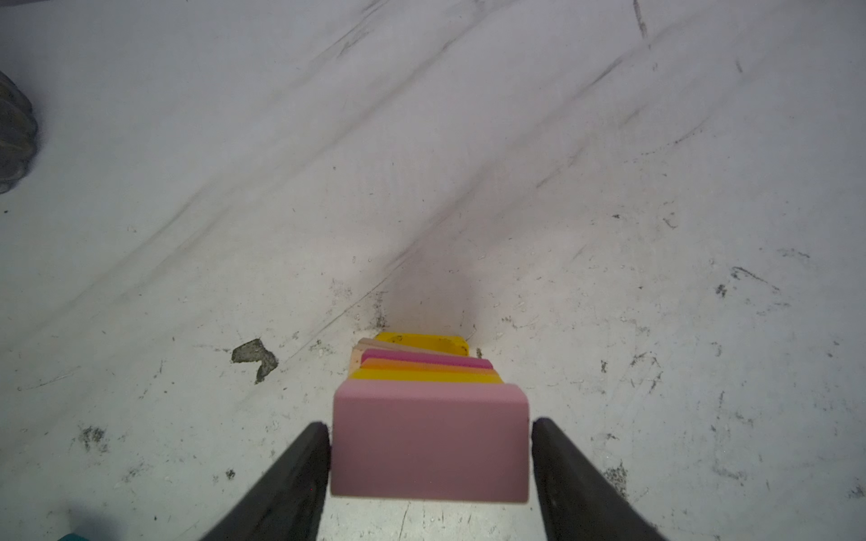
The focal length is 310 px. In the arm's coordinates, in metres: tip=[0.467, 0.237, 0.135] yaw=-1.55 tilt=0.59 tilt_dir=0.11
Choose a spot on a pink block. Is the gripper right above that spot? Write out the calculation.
Pink block: pixel (428, 440)
Spot straight below the gripper: (424, 435)
Gap right in the image ≈ 0.002 m
Gap up in the image ≈ 0.002 m
Image right, in the arm's axes = (cos(yaw), sin(yaw)) = (cos(-1.55), sin(-1.55)) = (0.021, -1.000)
Image up, in the arm's axes = (-sin(yaw), cos(yaw)) = (1.000, 0.021)
Move = gap right × image right + gap up × image up = 0.002 × (0.021, -1.000) + 0.002 × (1.000, 0.021) = (0.002, -0.002) m
Target = tip + move = (0.467, 0.237) + (0.002, -0.002) = (0.469, 0.235) m
Length of the move = √(0.002² + (-0.002)²) = 0.003 m
Lined up (within 0.02 m)? 0.003 < 0.02, so yes
